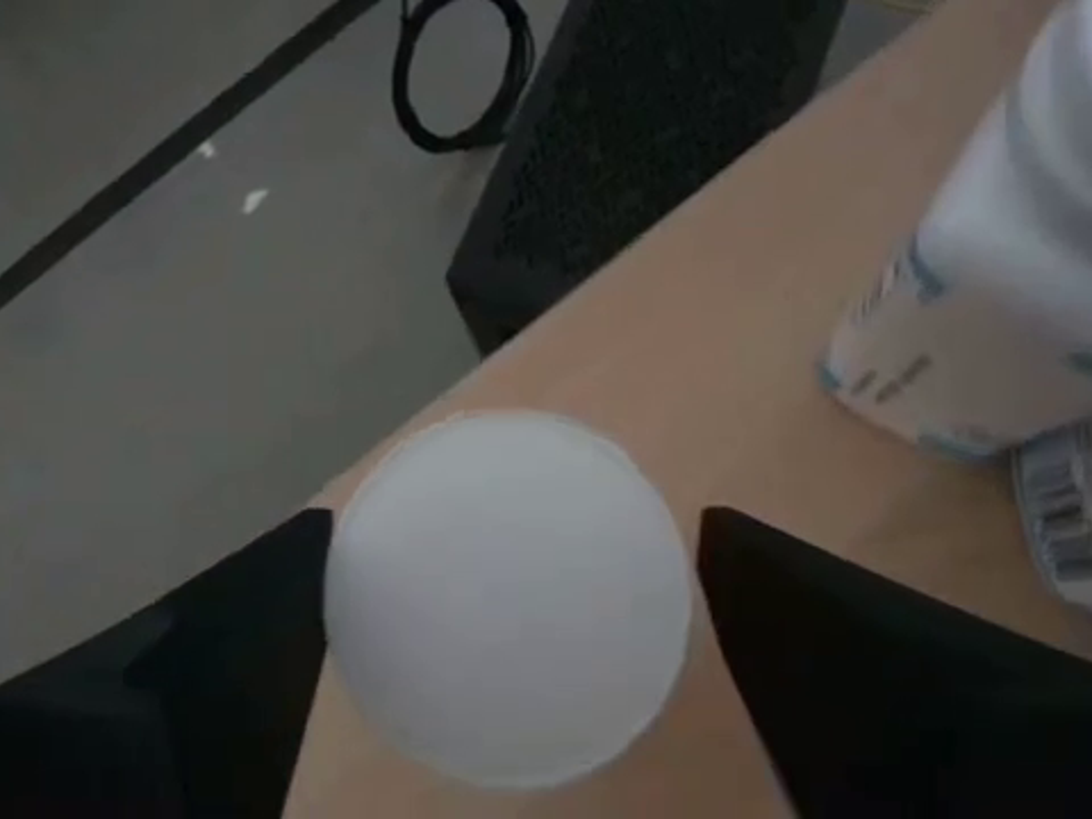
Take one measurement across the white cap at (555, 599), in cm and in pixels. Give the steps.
True size ≈ 4.2 cm
Edge pixels: (326, 599), (690, 599)
Size in pixels = 690 − 326 = 364 px
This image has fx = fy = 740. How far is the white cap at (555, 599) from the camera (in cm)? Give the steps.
Depth = focal length × true size ÷ size in pixels = 740 × 4.2 ÷ 364 = 8.5 cm
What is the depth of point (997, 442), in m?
0.125
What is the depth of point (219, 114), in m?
1.465
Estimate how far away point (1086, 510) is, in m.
0.117
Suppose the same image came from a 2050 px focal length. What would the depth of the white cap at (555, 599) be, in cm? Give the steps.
Depth = focal length × true size ÷ size in pixels = 2050 × 4.2 ÷ 364 = 23.7 cm
